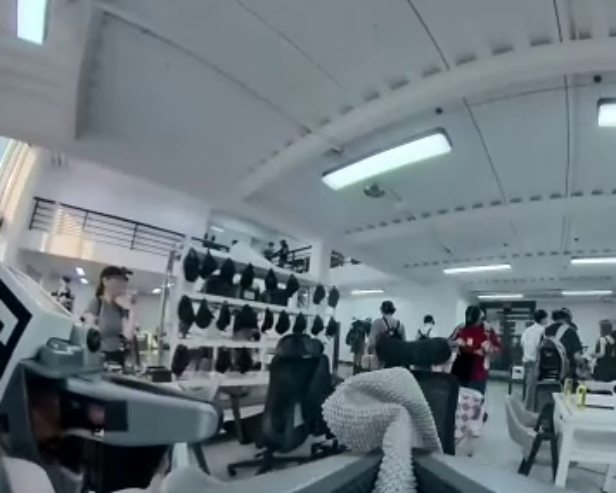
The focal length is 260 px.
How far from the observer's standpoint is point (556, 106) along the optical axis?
138.6 cm

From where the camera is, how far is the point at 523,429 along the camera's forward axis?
921 millimetres

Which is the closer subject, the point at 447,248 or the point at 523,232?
the point at 523,232

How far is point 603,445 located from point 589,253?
422.8 cm

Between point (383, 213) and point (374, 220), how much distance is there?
0.930 feet

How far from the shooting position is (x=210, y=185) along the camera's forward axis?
3.42 m

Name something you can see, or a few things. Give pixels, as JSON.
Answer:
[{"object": "cloth", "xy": [386, 457]}]

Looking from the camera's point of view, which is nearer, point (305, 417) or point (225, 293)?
point (305, 417)

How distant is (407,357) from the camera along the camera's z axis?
1006mm

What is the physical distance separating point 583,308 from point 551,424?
13.486ft

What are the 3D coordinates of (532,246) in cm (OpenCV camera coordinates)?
(370.0, -22.7, 344.4)

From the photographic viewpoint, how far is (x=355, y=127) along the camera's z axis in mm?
2113

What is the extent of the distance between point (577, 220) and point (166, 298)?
16.889 ft

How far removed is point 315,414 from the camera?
5.922 feet

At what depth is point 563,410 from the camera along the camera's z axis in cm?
80.2

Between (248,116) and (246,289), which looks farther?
(246,289)

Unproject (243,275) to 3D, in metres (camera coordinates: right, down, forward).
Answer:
(-0.684, 0.290, 2.870)

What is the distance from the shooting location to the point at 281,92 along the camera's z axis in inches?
84.51
